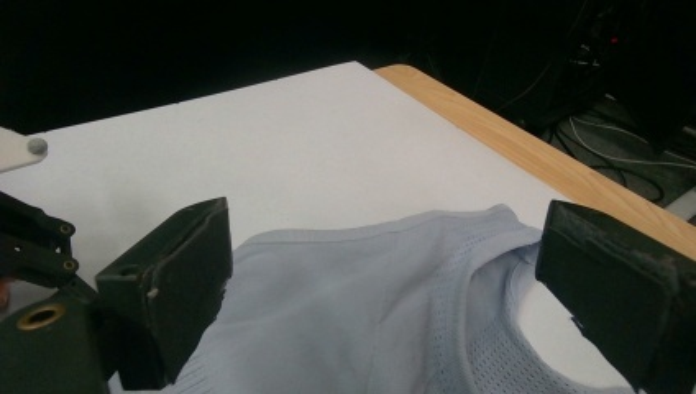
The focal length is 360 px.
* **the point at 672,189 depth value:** 132.9 cm.
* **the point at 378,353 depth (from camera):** 17.2 cm.
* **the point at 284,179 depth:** 32.1 cm.
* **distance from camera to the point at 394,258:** 21.2 cm.
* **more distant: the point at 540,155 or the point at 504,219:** The point at 540,155.
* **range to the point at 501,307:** 22.3 cm.
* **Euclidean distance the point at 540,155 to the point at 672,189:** 136.2 cm.
